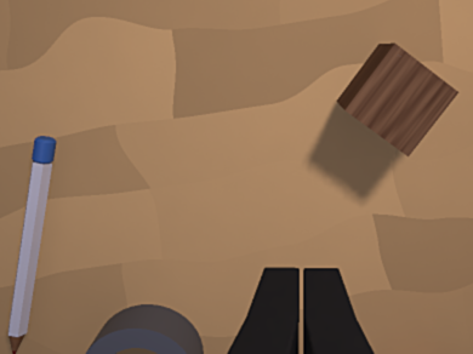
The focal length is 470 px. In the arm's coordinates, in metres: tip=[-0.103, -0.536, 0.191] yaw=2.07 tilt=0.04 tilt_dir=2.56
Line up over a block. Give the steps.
Block: at (397, 97)
Where the gripper would land: (294, 192)
Offset right in the picture ≈ 0.037 m
Offset up in the picture ≈ 0.046 m
Picture right, in the arm's axes = (cos(yaw), sin(yaw)) = (cos(2.07), sin(2.07)) = (-0.479, 0.878)
Picture up, in the arm's axes = (-sin(yaw), cos(yaw)) = (-0.878, -0.479)
Move = offset right × picture right + offset up × picture up = 0.037 × (-0.479, 0.878) + 0.046 × (-0.878, -0.479) = (-0.058, 0.010) m
Target = tip + move = (-0.103, -0.536) + (-0.058, 0.010) = (-0.161, -0.526) m
Distance to move = √((-0.058)² + 0.010²) = 0.059 m
Lined up before the move (within 0.02 m)? 0.059 ≥ 0.02, so no
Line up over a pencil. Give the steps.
Pencil: at (30, 238)
Where the gripper would land: (294, 192)
Offset right in the picture ≈ -0.113 m
Offset up in the picture ≈ -0.018 m
Picture right, in the arm's axes = (cos(yaw), sin(yaw)) = (cos(2.07), sin(2.07)) = (-0.479, 0.878)
Picture up, in the arm's axes = (-sin(yaw), cos(yaw)) = (-0.878, -0.479)
Move = offset right × picture right + offset up × picture up = -0.113 × (-0.479, 0.878) + (-0.018) × (-0.878, -0.479) = (0.070, -0.091) m
Target = tip + move = (-0.103, -0.536) + (0.070, -0.091) = (-0.033, -0.627) m
Distance to move = √(0.070² + (-0.091)²) = 0.115 m
Lined up before the move (within 0.02 m)? 0.115 ≥ 0.02, so no
